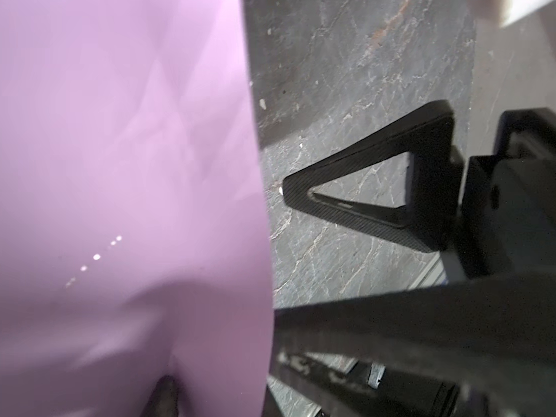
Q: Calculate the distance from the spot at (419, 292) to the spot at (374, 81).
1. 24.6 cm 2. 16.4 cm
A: 1.
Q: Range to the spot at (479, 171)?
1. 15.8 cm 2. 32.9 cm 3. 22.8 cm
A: 1.
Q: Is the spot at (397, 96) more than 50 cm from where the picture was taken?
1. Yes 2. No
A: 2.
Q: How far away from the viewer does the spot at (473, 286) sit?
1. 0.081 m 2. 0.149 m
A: 1.
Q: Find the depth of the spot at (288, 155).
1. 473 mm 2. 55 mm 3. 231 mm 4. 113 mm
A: 3.
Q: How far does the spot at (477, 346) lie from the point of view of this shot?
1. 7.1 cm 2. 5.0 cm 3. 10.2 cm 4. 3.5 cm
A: 1.
